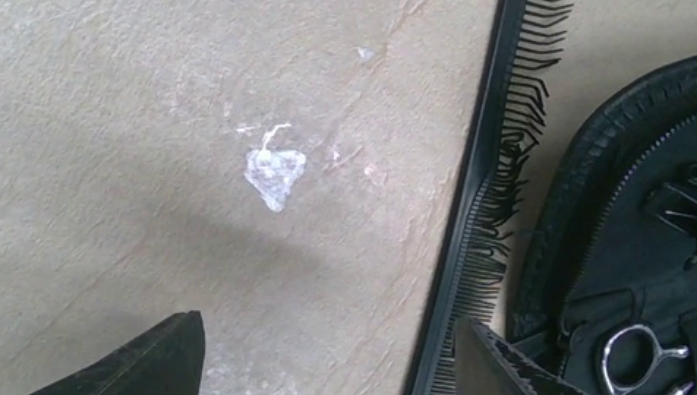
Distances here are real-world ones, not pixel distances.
Kindly provide the distance between the spot at pixel (65, 261) and the spot at pixel (444, 75). No need to be exact.
=> 12 cm
Between the spot at pixel (495, 113) and the spot at pixel (65, 261), which is nearer the lens?
=> the spot at pixel (65, 261)
how much further is the spot at pixel (618, 60) than the spot at pixel (65, 277) from the cam
No need to be exact.
=> 6 cm
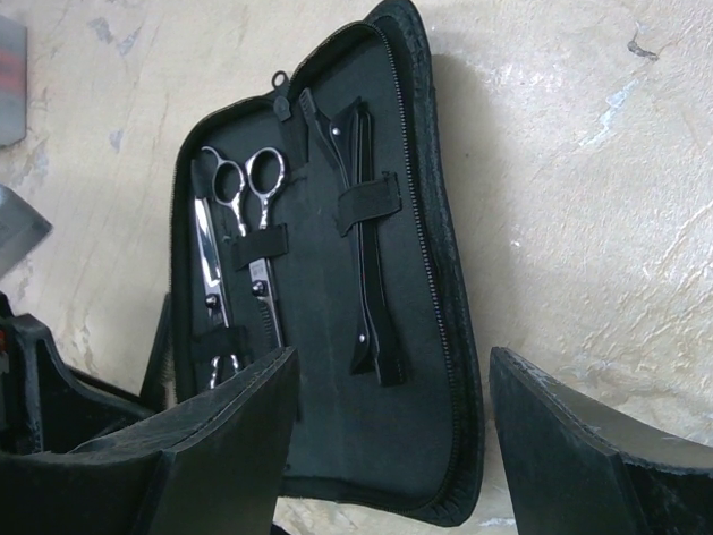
Kindly provide the distance between the spot at pixel (206, 266) and the spot at pixel (325, 144). No need to be exact.
=> 12 cm
Between the spot at pixel (629, 149) and the spot at pixel (221, 128), which is nearer the lens?
=> the spot at pixel (629, 149)
how much further is the spot at pixel (206, 266) than the spot at pixel (325, 144) from the cam
No need to be exact.
=> 7 cm
